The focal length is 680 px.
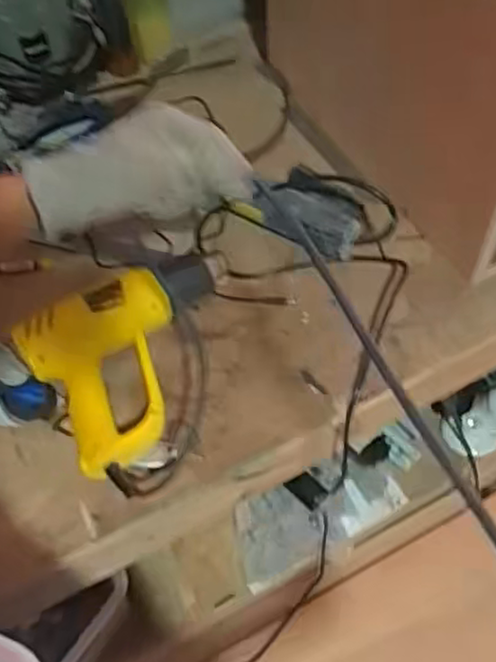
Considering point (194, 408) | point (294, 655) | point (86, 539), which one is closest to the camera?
point (86, 539)

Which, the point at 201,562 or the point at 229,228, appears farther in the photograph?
the point at 201,562

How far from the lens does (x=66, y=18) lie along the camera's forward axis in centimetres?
90.3

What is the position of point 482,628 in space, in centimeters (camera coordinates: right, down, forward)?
(44.4, 56.4, 130.1)

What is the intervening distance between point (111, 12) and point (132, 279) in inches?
18.89

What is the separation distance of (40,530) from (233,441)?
8.18 inches

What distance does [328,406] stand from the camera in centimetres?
73.0

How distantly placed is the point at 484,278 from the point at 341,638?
2.564 ft

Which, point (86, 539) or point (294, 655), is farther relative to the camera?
point (294, 655)

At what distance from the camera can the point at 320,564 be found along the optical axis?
124.6 cm

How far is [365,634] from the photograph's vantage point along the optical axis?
4.150ft

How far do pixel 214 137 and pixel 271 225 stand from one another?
376 millimetres

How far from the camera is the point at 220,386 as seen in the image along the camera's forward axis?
0.758 m

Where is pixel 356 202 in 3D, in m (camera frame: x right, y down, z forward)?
(0.138, -0.163, 0.859)

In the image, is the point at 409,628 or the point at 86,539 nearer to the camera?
the point at 86,539

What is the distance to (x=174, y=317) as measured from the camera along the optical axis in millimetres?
791

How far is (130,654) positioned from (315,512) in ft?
1.216

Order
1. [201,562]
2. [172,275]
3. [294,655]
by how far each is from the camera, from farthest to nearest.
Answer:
[294,655], [201,562], [172,275]

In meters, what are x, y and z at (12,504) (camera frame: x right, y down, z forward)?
(-0.235, 0.173, 0.689)

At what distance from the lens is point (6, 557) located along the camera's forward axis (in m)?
0.663

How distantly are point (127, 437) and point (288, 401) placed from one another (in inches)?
6.99

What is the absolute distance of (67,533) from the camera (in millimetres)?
660

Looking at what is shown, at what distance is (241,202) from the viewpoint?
2.805 feet
